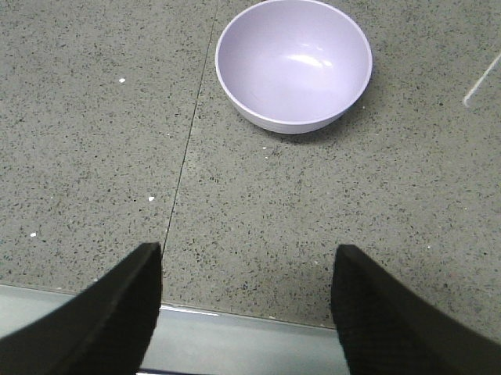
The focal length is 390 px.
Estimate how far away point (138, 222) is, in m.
0.336
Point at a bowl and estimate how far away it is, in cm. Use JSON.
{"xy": [294, 58], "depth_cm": 38.0}
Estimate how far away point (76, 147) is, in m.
0.365
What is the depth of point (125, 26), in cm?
42.0
